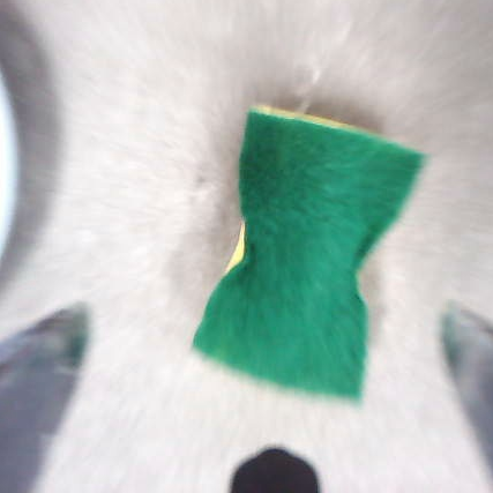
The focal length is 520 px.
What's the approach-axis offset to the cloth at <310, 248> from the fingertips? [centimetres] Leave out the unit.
5.5

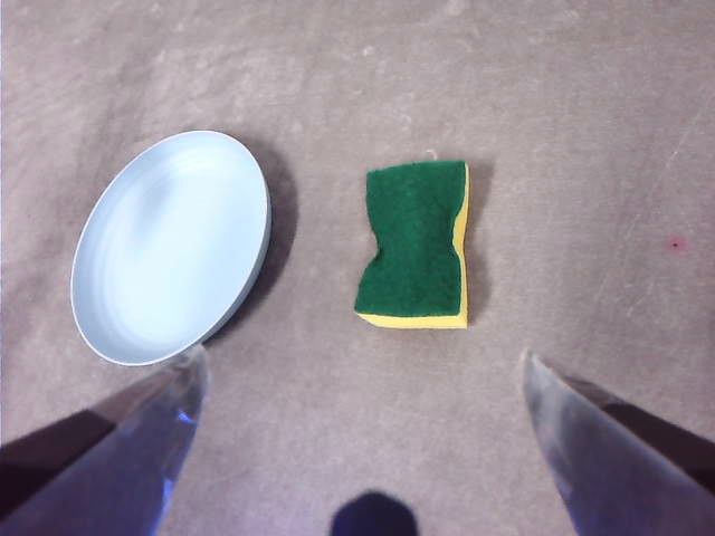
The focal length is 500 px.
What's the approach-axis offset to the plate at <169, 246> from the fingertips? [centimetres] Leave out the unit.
28.8

